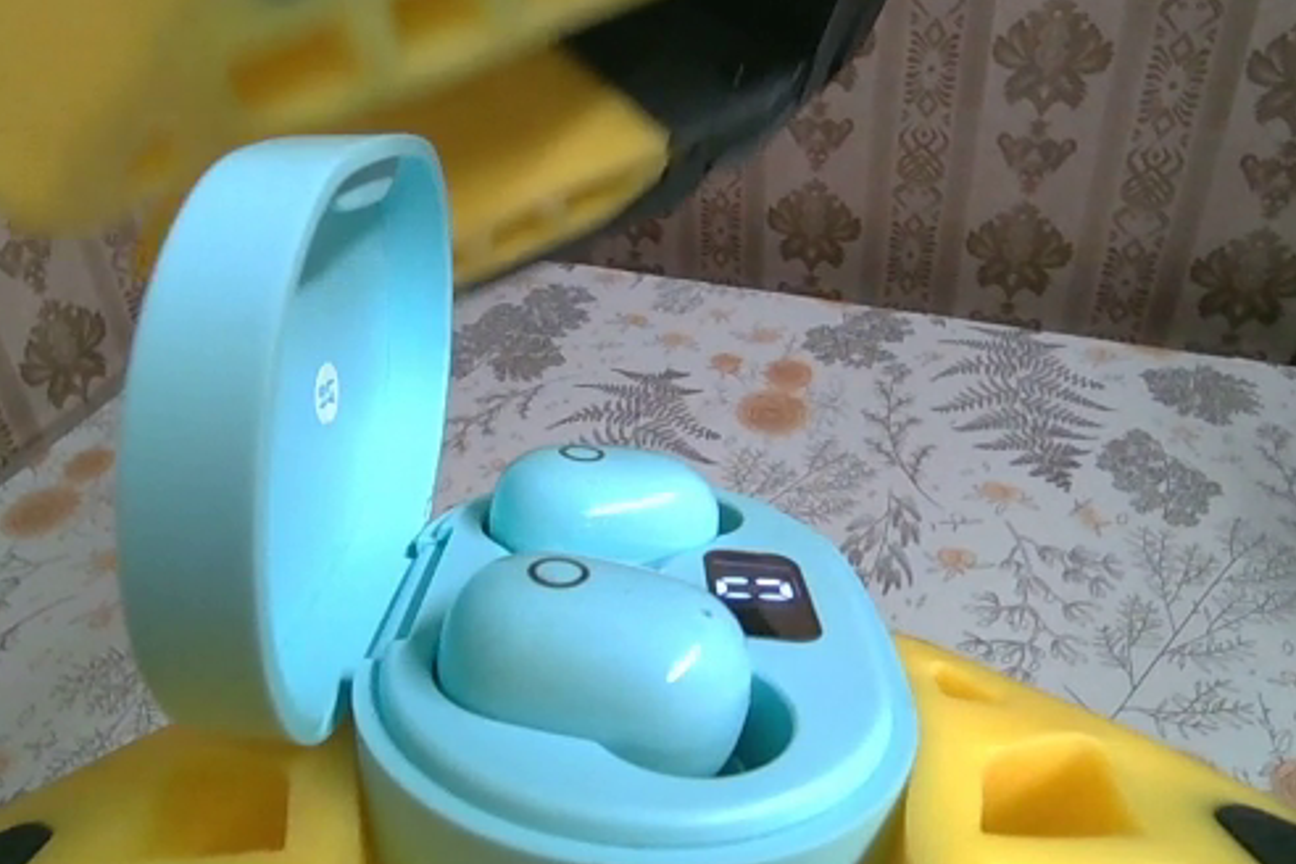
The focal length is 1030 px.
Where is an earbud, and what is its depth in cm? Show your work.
Location: (575, 646)
Endpoints: (451, 607), (750, 701)
Span in pixels = sqrt((750 - 451)^2 + (701 - 607)^2) = 313 px
Physical span ≈ 1.9 cm
Distance from the camera = focal length * physical span / span in pixels = 1030 * 1.9 / 313 = 6.3 cm
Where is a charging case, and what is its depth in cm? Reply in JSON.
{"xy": [293, 572], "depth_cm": 7.0}
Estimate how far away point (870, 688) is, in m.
0.067
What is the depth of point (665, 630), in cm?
5.9
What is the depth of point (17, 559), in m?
0.526
